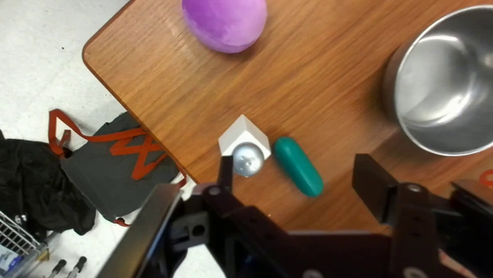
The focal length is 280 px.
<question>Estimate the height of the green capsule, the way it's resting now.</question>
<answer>I'd say 24 mm.</answer>
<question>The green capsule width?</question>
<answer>I'd put it at 25 mm.</answer>
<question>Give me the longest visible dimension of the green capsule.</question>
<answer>I'd guess 67 mm.</answer>
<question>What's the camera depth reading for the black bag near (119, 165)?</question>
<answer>921 mm.</answer>
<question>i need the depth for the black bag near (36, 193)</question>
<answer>Its depth is about 970 mm.</answer>
